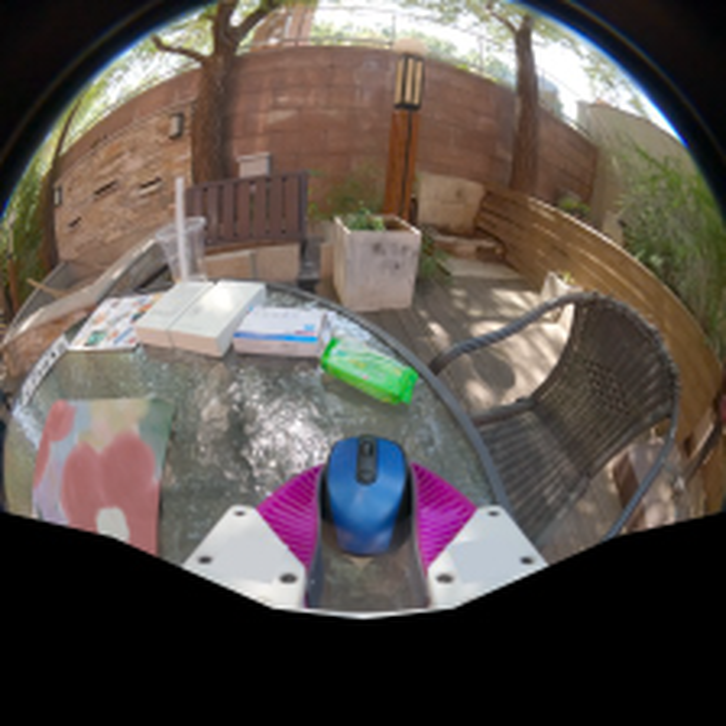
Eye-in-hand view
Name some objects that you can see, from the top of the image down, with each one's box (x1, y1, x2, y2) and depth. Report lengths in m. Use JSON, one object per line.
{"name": "white box", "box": [237, 152, 272, 178], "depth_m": 2.196}
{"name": "brown wooden bench", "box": [185, 172, 318, 288], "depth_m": 0.878}
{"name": "square stone planter", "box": [334, 214, 421, 311], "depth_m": 1.526}
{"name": "clear plastic cup", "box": [156, 217, 207, 282], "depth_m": 0.309}
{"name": "white box", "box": [169, 282, 266, 357], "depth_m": 0.280}
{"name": "white box", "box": [133, 282, 214, 347], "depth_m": 0.275}
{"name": "white box", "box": [233, 308, 331, 357], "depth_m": 0.289}
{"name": "green plastic packet", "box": [321, 337, 418, 402], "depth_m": 0.261}

